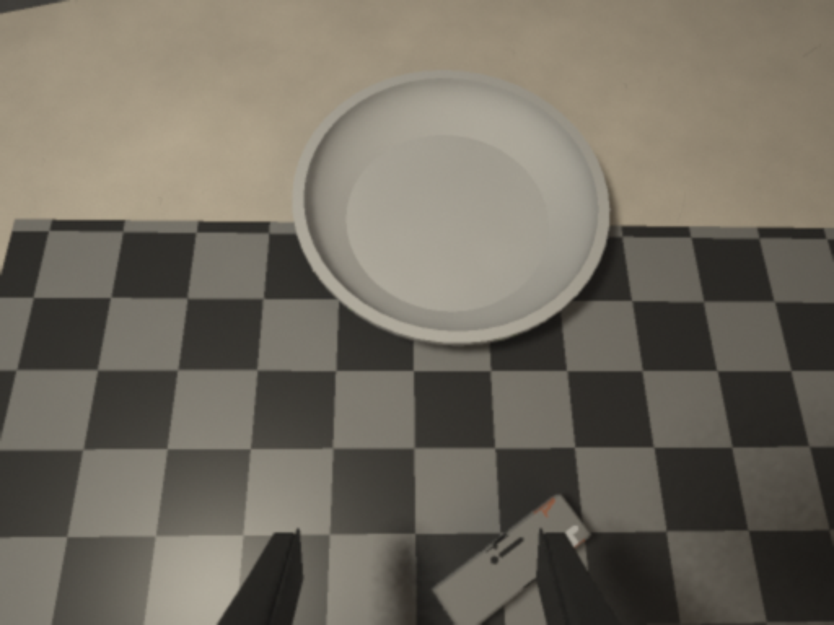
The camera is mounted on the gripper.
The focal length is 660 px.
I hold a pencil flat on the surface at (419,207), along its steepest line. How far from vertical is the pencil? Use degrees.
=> 90 degrees.
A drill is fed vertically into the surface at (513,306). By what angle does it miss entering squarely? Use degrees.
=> 35 degrees.
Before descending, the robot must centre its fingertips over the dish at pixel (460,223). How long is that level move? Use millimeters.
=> 152 mm.
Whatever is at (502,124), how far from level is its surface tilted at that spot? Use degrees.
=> 39 degrees.
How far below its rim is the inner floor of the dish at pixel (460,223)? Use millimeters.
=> 21 mm.
